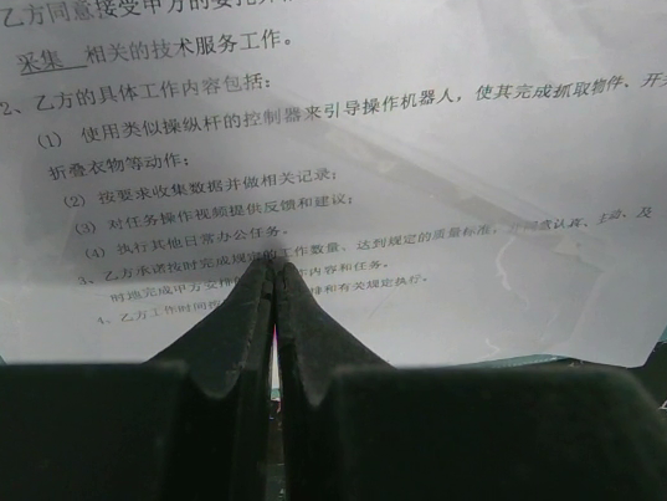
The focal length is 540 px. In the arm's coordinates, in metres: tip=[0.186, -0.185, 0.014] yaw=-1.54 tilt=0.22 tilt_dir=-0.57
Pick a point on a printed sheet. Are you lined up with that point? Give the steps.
Printed sheet: pixel (323, 91)
Going straight down, the gripper lands at: (272, 271)
Gap right in the image ≈ 0.011 m
Gap up in the image ≈ 0.056 m
Image right, in the arm's axes = (cos(yaw), sin(yaw)) = (cos(-1.54), sin(-1.54)) = (0.031, -1.000)
Image up, in the arm's axes = (-sin(yaw), cos(yaw)) = (1.000, 0.031)
Move = gap right × image right + gap up × image up = 0.011 × (0.031, -1.000) + 0.056 × (1.000, 0.031) = (0.056, -0.009) m
New position = tip + move = (0.186, -0.185) + (0.056, -0.009) = (0.242, -0.194) m
Distance to move = √(0.056² + (-0.009)²) = 0.057 m
Lined up (within 0.02 m)? 0.057 ≥ 0.02, so no
